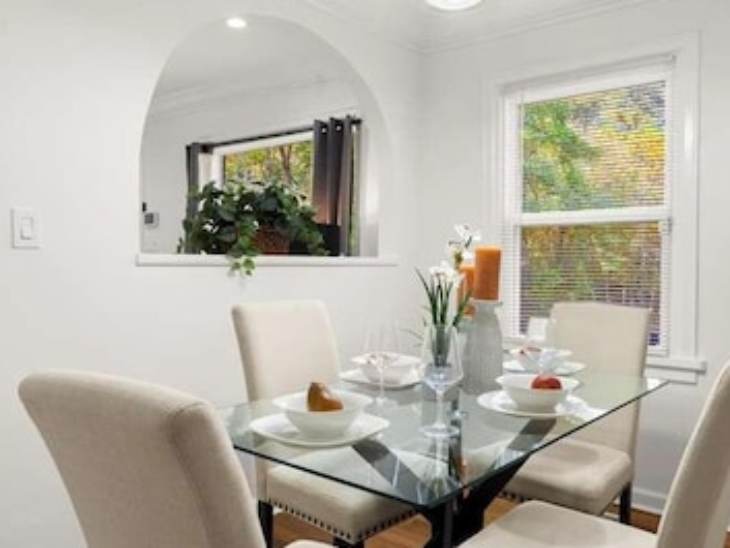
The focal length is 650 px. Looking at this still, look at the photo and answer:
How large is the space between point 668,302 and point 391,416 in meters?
1.82

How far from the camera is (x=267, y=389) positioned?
7.16 ft

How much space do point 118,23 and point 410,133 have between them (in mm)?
1742

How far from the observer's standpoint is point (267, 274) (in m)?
2.96

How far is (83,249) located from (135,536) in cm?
162

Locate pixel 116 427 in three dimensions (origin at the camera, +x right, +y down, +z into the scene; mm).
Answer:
(-318, 199, 853)

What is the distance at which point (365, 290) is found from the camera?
3.46 m

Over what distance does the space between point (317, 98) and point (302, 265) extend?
2412mm

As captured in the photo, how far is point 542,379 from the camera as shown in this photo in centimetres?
174

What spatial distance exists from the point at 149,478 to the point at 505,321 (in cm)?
288

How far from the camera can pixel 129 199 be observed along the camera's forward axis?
2457 millimetres

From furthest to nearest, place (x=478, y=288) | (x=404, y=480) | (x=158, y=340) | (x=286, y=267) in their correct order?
(x=286, y=267)
(x=158, y=340)
(x=478, y=288)
(x=404, y=480)

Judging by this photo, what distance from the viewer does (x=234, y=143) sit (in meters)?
5.80

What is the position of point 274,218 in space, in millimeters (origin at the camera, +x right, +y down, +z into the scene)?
(-411, -254, 3021)

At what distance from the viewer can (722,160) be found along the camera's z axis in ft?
8.97

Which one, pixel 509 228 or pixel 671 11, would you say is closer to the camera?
pixel 671 11

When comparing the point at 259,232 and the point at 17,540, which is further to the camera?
the point at 259,232

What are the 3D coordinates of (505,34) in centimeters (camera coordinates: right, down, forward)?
(76, -128, 345)

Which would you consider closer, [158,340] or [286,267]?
[158,340]

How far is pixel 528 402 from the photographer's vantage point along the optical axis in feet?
5.65

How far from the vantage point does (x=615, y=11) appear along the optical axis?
3.06 m

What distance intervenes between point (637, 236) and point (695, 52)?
0.85 metres

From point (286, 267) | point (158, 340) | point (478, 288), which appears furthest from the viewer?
point (286, 267)
